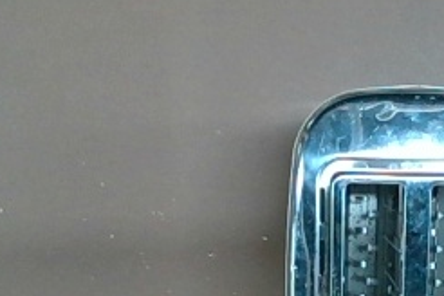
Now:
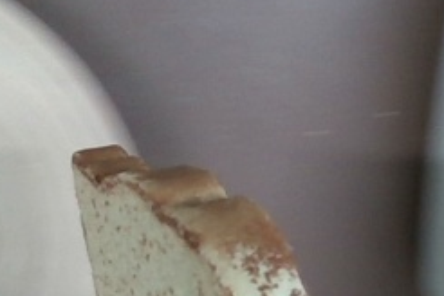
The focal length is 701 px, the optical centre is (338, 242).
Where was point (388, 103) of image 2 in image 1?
[269, 228]
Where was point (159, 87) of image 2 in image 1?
[101, 224]
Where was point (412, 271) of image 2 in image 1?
out of view
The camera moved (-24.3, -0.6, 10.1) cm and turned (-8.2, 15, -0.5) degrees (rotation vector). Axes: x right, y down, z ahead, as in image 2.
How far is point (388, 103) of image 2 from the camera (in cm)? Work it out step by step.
In image 1: (269, 228)
Lens distortion: small
With the camera's turn undone = (269, 228) rotated by (8.2, -15, 0.5) degrees = (72, 120)
Shift in x = 72 − 388 = -316 px
Pixels from centre = 72 − 338 = -266 px
Depth = (focal length × move right − pixels from centre × move ahead) / shift = (701 × (-24.3) − (-266) × 10.1) / (-316) = (-17034.3 − (-2686.6)) / (-316) = -14347.7 / (-316) = 45.4 cm
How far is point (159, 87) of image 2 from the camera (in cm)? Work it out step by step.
In image 1: (101, 224)
Lens distortion: small
With the camera's turn undone = (101, 224) rotated by (8.2, -15, 0.5) degrees = (-135, 109)
Shift in x = -135 − 159 = -294 px
Pixels from centre = -135 − 338 = -473 px
Depth = (focal length × move right − pixels from centre × move ahead) / shift = (701 × (-24.3) − (-473) × 10.1) / (-294) = (-17034.3 − (-4777.3)) / (-294) = -12257 / (-294) = 41.7 cm
